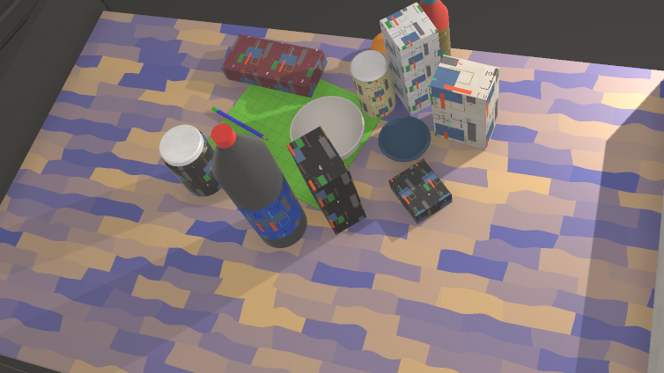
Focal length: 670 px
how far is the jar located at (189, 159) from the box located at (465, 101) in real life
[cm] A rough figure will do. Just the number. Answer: 46
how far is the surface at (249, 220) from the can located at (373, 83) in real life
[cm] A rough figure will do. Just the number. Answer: 31
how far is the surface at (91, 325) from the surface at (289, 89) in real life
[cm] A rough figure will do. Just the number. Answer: 55
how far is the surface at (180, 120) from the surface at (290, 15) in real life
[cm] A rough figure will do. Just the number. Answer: 122
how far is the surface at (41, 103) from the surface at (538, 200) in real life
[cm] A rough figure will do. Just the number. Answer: 99
